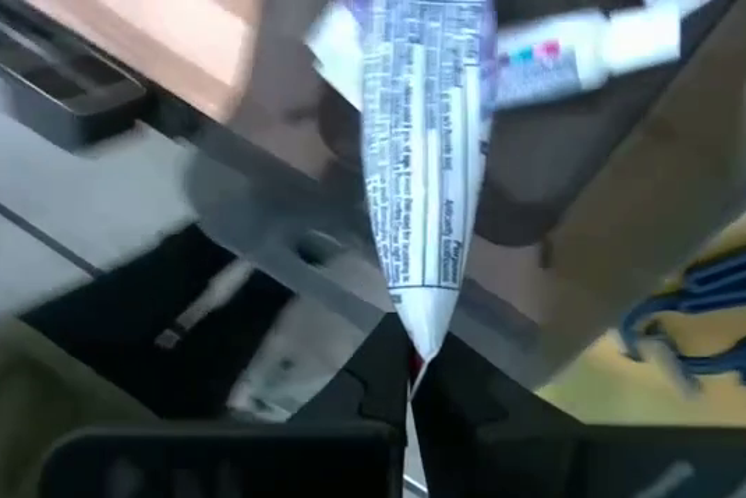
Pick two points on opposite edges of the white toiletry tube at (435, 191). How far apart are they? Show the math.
True size ≈ 2.2 cm
Opposite edges: (367, 196), (480, 188)
Apparent size = √((480 - 367)² + (196 - 188)²) = 113 px
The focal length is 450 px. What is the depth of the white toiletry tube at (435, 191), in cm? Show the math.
Depth = focal length × true size / apparent size = 450 × 2.2 / 113 = 8.8 cm
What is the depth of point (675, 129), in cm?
14.4
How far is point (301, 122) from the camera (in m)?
0.221
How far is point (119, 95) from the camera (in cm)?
22.4
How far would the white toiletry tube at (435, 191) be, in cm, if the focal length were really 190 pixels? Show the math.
Depth = focal length × true size / apparent size = 190 × 2.2 / 113 = 3.7 cm
